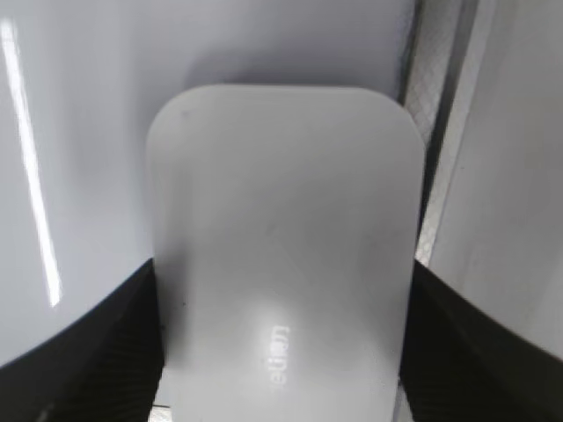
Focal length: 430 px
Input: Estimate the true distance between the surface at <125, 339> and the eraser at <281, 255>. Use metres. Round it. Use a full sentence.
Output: Measured in 3D, the distance from the surface at <125, 339> to the eraser at <281, 255> is 0.04 metres.
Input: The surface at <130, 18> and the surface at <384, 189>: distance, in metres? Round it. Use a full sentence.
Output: As the crow flies, the surface at <130, 18> to the surface at <384, 189> is 0.08 metres.
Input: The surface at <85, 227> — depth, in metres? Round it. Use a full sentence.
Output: Along the camera's viewing axis, the surface at <85, 227> is 0.14 metres out.
